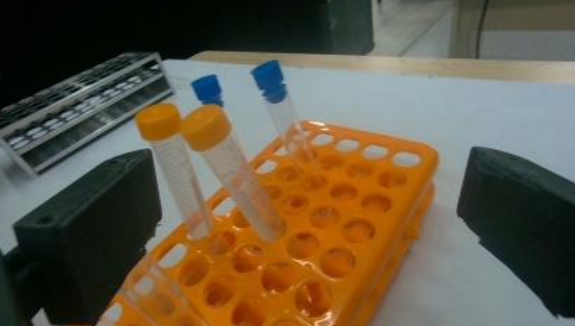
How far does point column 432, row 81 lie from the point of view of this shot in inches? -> Along the camera's viewing axis, point column 432, row 81 is 14.4 in out.
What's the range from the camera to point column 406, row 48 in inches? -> Point column 406, row 48 sits 85.2 in from the camera.
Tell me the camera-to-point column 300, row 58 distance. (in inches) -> From the lens, point column 300, row 58 is about 23.3 in away.
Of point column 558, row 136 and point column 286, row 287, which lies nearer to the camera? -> Looking at point column 558, row 136 and point column 286, row 287, the camera sits closer to point column 286, row 287.
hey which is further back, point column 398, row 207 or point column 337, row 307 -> Looking at point column 398, row 207 and point column 337, row 307, the one further back is point column 398, row 207.
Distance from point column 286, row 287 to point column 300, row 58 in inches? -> The direct distance between point column 300, row 58 and point column 286, row 287 works out to 20.2 in.
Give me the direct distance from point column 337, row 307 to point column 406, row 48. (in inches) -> Point column 406, row 48 lies at a distance from point column 337, row 307 of about 93.0 in.
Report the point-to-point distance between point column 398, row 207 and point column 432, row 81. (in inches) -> The distance from point column 398, row 207 to point column 432, row 81 is 10.1 in.
